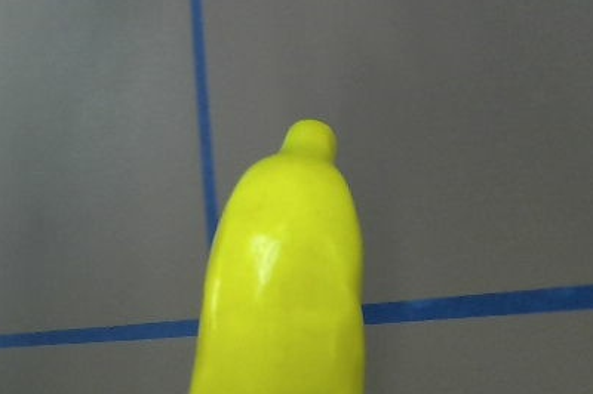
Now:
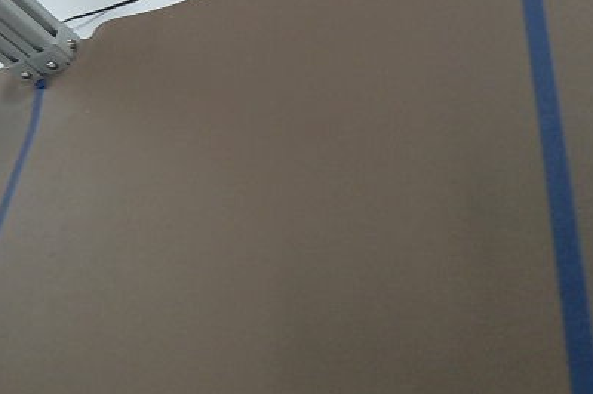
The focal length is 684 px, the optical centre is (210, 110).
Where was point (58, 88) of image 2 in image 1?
out of view
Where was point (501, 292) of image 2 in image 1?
out of view
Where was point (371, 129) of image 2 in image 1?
out of view
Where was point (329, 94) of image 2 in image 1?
out of view
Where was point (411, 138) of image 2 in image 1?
out of view
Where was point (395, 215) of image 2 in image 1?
out of view
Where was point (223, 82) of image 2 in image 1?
out of view
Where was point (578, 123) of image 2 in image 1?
out of view
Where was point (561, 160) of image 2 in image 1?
out of view
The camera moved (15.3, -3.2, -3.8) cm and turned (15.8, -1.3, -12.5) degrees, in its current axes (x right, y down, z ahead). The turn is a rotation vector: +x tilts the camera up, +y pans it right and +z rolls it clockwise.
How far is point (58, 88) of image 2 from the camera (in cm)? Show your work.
Same point in image 1: out of view, so can't triangulate
Estimated depth ≈ 53.6 cm
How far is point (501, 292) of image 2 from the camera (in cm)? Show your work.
Same point in image 1: out of view, so can't triangulate
Estimated depth ≈ 28.9 cm
